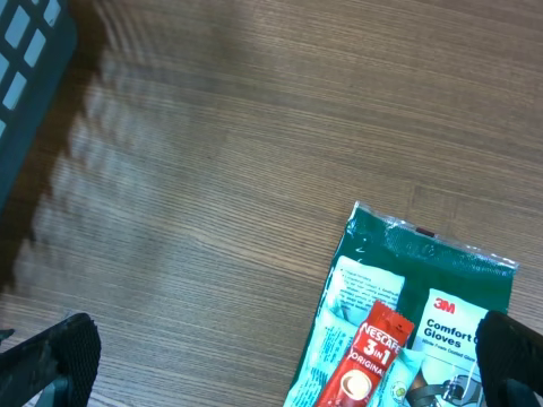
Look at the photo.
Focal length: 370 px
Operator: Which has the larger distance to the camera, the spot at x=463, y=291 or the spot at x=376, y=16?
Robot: The spot at x=376, y=16 is deeper.
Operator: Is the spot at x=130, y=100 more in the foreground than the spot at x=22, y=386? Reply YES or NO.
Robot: NO
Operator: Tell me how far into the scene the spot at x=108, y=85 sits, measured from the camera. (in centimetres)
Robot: The camera is 32.8 cm from the spot at x=108, y=85.
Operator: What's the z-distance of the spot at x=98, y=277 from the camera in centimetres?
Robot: Maybe 28.8 cm.
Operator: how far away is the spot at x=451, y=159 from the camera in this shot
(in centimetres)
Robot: Estimated at 30.7 cm.
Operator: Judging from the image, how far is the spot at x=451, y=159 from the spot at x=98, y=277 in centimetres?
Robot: Looks like 30.3 cm.
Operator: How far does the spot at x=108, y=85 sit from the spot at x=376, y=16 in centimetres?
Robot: Roughly 25.4 cm.
